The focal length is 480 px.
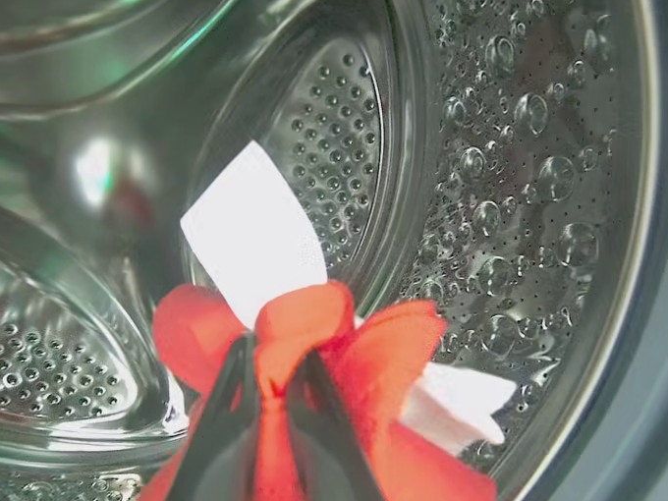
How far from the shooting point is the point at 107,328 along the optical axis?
0.357 meters

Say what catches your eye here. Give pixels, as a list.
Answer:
- clothes (395,363)

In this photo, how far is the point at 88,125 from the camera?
0.313 m

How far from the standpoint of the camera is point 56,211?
0.327 metres

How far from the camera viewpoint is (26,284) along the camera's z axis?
33.4cm

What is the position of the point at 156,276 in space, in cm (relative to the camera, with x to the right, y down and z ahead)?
(-13.5, 2.0, 35.3)

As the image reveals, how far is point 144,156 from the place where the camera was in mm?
331

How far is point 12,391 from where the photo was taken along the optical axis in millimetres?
330

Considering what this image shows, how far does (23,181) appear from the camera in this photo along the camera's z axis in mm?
315

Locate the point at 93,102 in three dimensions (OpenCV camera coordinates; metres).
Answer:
(-0.158, -0.098, 0.309)

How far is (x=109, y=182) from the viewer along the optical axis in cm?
33.1
